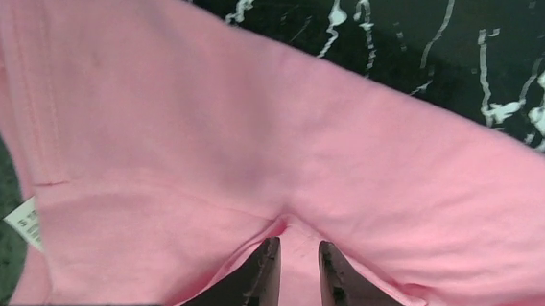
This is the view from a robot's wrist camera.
Prompt: For the next grasp on the small white label seen at 22,219, shift left or shift right?
Response: Left

Prompt: What is the distance between the camera and the pink cloth seen at 176,139?
Response: About 165 mm

Prompt: Checking alignment with the pink cloth seen at 176,139: does the arm go left or right?
Response: Left

